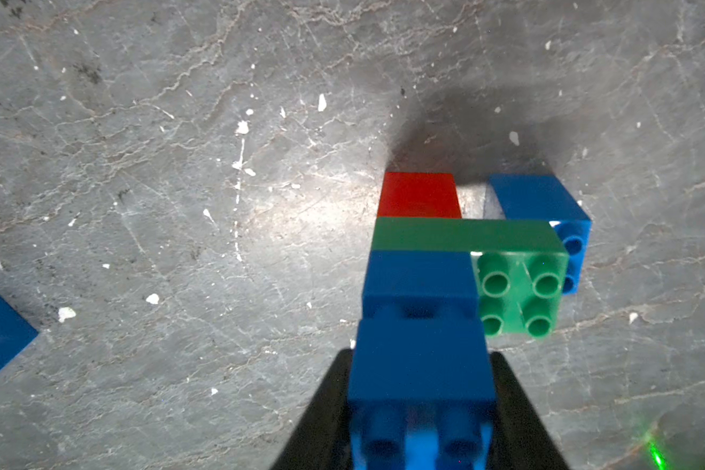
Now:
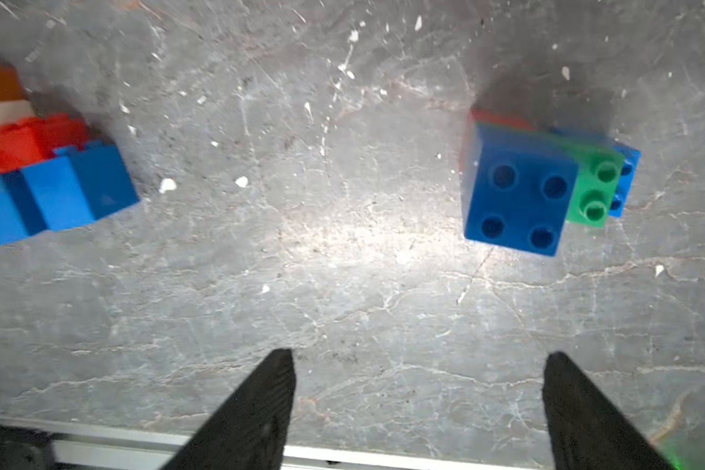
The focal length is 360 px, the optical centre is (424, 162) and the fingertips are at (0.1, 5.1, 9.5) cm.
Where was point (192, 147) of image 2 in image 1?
[80, 273]
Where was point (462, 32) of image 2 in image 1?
[379, 106]
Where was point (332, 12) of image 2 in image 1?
[206, 102]
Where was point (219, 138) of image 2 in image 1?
[110, 259]
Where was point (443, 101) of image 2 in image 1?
[371, 187]
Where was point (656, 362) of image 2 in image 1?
[632, 393]
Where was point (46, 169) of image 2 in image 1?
out of view
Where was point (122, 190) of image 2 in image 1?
[13, 325]
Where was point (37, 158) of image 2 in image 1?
out of view
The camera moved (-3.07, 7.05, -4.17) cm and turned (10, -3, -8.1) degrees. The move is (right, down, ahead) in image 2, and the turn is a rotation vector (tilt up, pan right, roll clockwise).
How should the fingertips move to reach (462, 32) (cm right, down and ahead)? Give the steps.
Match in image 1: (379, 106)
Lens distortion: small
Corrected for the turn = (379, 106) rotated by (-10, 3, 8.1) degrees = (402, 165)
Disparity in y = 165 - 32 = 133 px
Pixels from centre = 165 - 162 = 3 px
Depth = (focal length * move down - pixels from centre * move ahead) / disparity = (360 * 7.05 - 3 * (-4.17)) / 133 = (2538 - (-12.51)) / 133 = 2550.51 / 133 = 19.2 cm
Right of the camera: about 2.0 cm
Down from the camera: about -6.5 cm
Offset = (right, down, depth) - fingertips = (2.0, -6.5, 19.2) - (0.1, 5.1, 9.5) = (1.9, -11.6, 9.7) cm
Is that point where the fingertips would close? no
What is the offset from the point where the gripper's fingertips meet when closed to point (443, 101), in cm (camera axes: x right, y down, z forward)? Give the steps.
Match in image 1: (371, 187)
Lens distortion: small
Corrected for the turn = (371, 187) rotated by (-10, 3, 8.1) degrees = (381, 244)
Disparity in y = 244 - 101 = 143 px
Pixels from centre = 244 - 162 = 82 px
Depth = (focal length * move down - pixels from centre * move ahead) / disparity = (360 * 7.05 - 82 * (-4.17)) / 143 = (2538 - (-341.94)) / 143 = 2879.94 / 143 = 20.1 cm
Right of the camera: about 1.1 cm
Down from the camera: about -3.2 cm
Offset = (right, down, depth) - fingertips = (1.1, -3.2, 20.1) - (0.1, 5.1, 9.5) = (1.0, -8.3, 10.6) cm
Is that point where the fingertips would close? no
